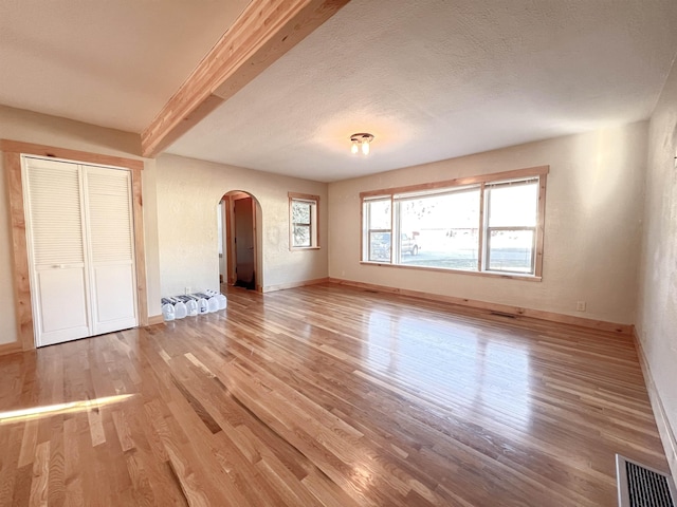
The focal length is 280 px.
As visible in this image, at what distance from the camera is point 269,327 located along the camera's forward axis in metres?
3.72

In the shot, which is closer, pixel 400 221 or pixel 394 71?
pixel 394 71

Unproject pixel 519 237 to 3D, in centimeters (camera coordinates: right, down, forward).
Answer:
(278, -25, 425)

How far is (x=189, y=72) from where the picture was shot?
232cm

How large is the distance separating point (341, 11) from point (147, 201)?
11.4 ft

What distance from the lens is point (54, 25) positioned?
177cm

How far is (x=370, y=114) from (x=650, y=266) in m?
3.10

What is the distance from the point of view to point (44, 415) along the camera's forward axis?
6.35 ft

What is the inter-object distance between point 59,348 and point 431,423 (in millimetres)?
3928

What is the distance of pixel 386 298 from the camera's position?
5398mm

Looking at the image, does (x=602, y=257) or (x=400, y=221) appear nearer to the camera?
(x=602, y=257)

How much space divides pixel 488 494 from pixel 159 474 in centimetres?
166

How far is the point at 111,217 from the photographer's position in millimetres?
3527

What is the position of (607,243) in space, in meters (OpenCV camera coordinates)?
(3.39, -0.13, 3.49)

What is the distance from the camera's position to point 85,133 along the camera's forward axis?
10.7 ft

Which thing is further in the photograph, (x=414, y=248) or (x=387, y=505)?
(x=414, y=248)

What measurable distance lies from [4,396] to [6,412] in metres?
0.31

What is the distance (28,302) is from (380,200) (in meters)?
5.54

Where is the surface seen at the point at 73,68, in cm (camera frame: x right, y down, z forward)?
(-212, -149, 222)

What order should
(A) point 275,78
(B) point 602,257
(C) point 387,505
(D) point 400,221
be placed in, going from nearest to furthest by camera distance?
(C) point 387,505 → (A) point 275,78 → (B) point 602,257 → (D) point 400,221

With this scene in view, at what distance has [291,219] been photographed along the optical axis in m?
6.31

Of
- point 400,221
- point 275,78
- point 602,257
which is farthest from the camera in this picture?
point 400,221

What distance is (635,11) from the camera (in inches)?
64.4
